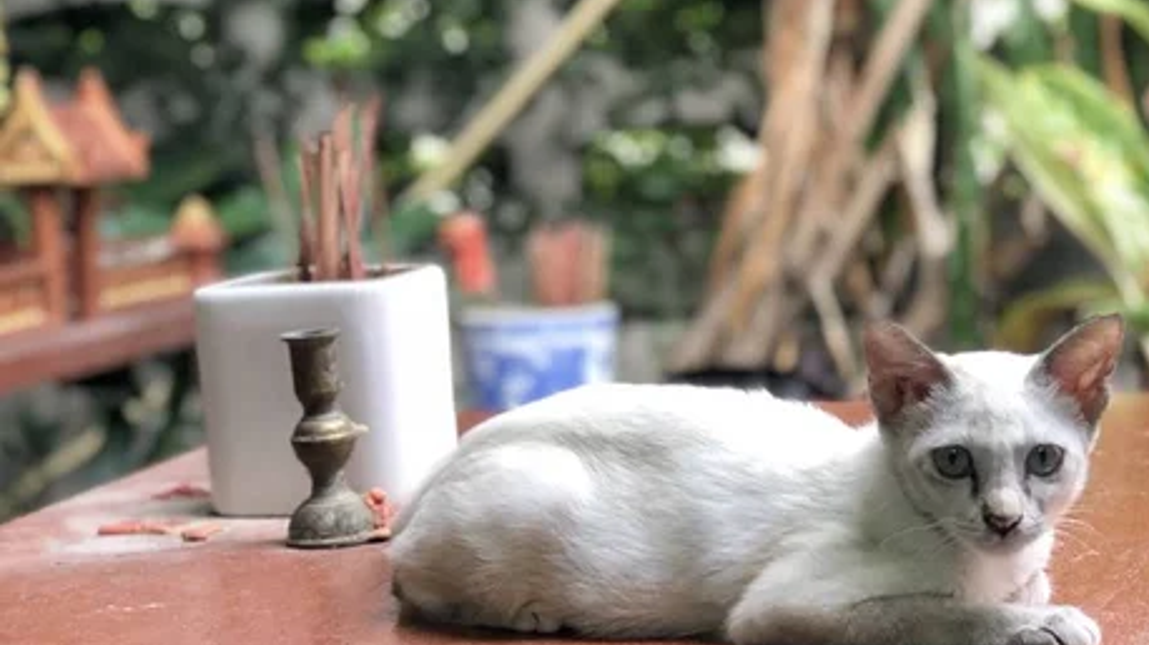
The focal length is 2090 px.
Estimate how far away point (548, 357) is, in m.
2.79
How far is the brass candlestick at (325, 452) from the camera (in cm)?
140.6
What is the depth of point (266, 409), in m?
1.51
